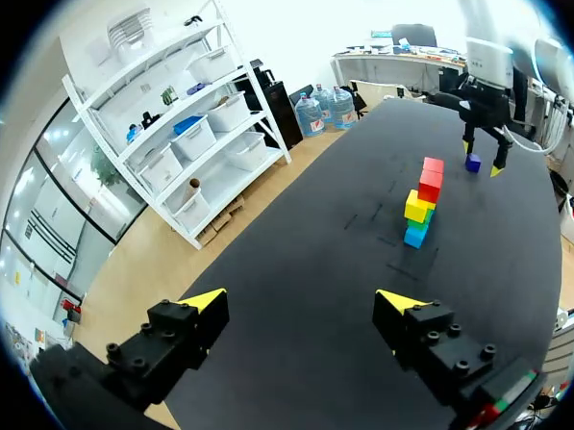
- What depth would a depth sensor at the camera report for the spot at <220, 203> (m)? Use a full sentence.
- The z-distance from the camera to the spot at <220, 203> is 1.50 m.
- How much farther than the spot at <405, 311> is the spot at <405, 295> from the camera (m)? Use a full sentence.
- The spot at <405, 295> is farther from the camera than the spot at <405, 311> by 0.17 m.
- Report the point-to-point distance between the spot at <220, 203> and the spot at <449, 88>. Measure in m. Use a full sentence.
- The segment joining the spot at <220, 203> and the spot at <449, 88> has a length of 2.51 m.
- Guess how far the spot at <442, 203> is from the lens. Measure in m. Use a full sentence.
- The depth of the spot at <442, 203> is 0.30 m.
